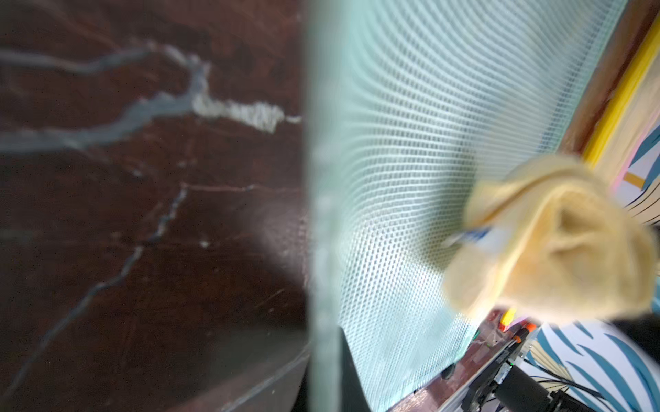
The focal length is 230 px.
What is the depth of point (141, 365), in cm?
6.3
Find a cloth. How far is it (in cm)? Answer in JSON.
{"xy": [556, 249], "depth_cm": 10.1}
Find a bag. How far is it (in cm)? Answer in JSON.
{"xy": [410, 143], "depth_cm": 8.0}
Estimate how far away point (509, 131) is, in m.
0.113
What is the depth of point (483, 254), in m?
0.103
